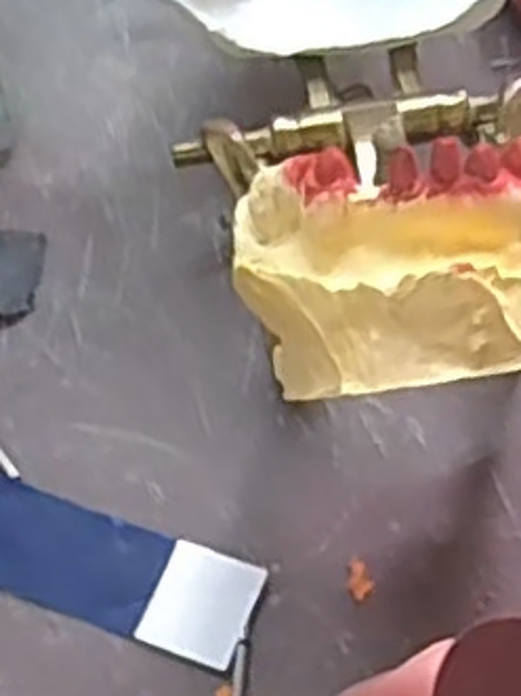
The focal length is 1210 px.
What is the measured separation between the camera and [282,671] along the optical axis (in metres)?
0.219

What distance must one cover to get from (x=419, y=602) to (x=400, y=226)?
8.2cm

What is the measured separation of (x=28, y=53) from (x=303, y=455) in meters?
0.122

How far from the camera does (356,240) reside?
0.176 meters

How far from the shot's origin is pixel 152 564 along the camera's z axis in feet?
0.756

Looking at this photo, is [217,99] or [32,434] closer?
[32,434]

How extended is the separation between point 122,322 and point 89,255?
19mm

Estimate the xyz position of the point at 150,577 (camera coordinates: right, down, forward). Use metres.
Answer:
(-0.021, 0.044, 0.229)

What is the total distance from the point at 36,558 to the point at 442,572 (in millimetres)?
78

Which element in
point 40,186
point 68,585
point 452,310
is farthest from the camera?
point 40,186

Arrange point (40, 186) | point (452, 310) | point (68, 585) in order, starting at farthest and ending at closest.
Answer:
point (40, 186)
point (68, 585)
point (452, 310)

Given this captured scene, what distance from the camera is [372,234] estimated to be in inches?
6.91

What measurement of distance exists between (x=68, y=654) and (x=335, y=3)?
0.138m

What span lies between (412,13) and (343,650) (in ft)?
0.413

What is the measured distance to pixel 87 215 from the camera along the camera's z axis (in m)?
0.272

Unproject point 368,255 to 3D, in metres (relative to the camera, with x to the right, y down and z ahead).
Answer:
(0.016, -0.013, 0.178)

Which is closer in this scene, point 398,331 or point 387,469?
point 398,331

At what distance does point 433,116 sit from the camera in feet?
0.791

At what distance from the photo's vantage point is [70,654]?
0.224 metres

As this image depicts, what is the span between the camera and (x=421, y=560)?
0.227 meters

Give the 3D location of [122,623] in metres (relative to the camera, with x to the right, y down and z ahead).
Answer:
(-0.026, 0.052, 0.225)

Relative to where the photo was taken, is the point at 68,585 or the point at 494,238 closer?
the point at 494,238

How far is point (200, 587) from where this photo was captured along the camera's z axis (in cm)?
22.6
